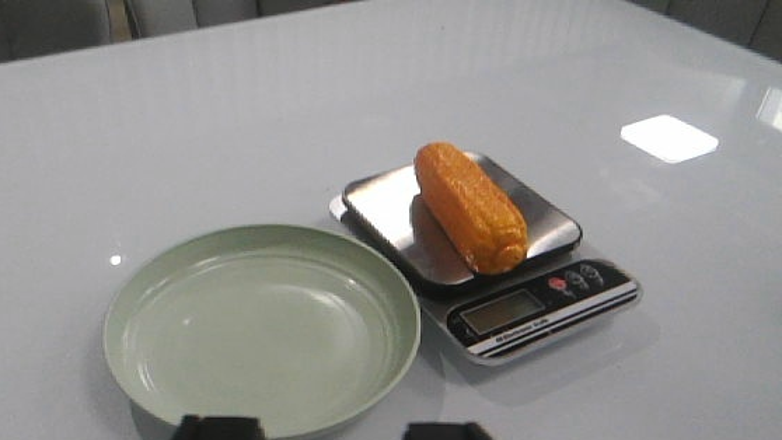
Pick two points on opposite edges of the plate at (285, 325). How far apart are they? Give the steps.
Real span: about 19.5 cm
Opposite edges: (111, 305), (415, 353)
Span in the image = sqrt((415 - 111)^2 + (353 - 305)^2) = 308 px
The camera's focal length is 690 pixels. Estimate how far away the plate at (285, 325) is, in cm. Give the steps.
Depth = focal length * real span / span in the image = 690 * 19.5 / 308 = 43.7 cm
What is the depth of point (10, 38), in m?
1.01
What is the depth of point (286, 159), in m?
0.65
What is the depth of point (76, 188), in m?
0.60
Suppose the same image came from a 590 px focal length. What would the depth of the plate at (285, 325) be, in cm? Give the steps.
Depth = focal length * real span / span in the image = 590 * 19.5 / 308 = 37.4 cm
